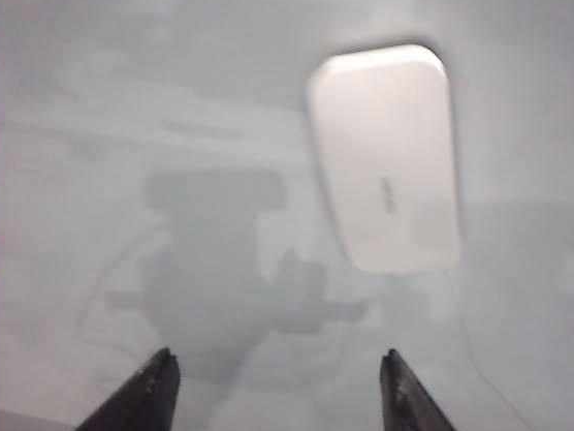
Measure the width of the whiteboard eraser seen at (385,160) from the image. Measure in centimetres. Maybe 6.5cm.
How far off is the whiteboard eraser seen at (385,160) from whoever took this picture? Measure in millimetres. 230mm.
